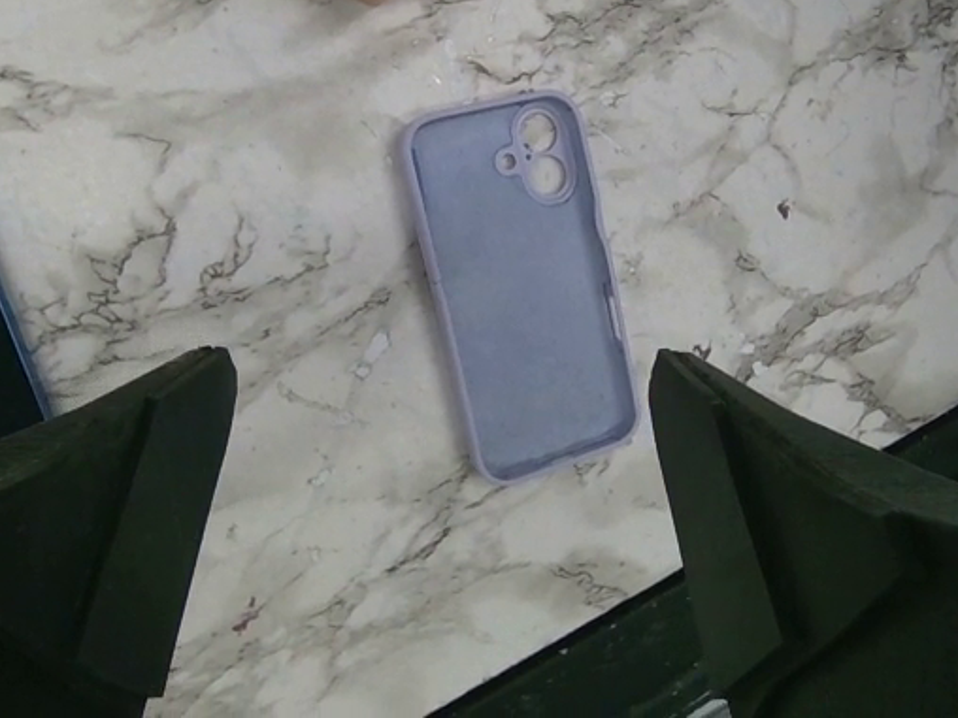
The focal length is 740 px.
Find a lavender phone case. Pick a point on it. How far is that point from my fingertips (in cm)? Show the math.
Where the fingertips would meet: pixel (440, 368), depth ≈ 14.9 cm
Lavender phone case: pixel (519, 274), depth ≈ 30.5 cm
Ahead = object depth − fingertip depth = 30.5 − 14.9 = 15.6 cm
Right of the fingertips ≈ 2.5 cm
Down from the fingertips ≈ -1.9 cm
Total distance = √(ahead² + right² + down²) = √(15.6² + 2.5² + (-1.9)²) = 15.9 cm
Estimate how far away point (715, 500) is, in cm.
11.2
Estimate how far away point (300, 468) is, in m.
0.28
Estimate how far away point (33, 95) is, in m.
0.24
